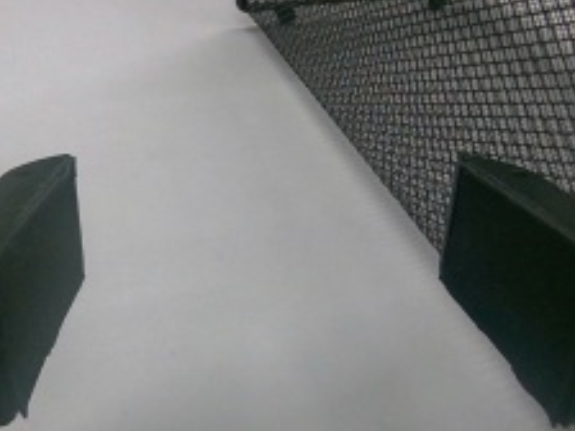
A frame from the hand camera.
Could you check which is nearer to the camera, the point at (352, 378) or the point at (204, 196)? The point at (352, 378).
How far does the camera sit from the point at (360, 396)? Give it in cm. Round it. 16cm.
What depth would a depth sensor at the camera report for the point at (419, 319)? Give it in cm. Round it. 19cm.
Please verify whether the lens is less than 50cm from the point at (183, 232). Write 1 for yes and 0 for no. 1
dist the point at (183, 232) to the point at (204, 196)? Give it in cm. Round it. 2cm.
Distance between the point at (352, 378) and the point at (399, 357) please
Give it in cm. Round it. 2cm.
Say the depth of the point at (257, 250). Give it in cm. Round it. 20cm.
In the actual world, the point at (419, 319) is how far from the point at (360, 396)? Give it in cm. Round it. 4cm.
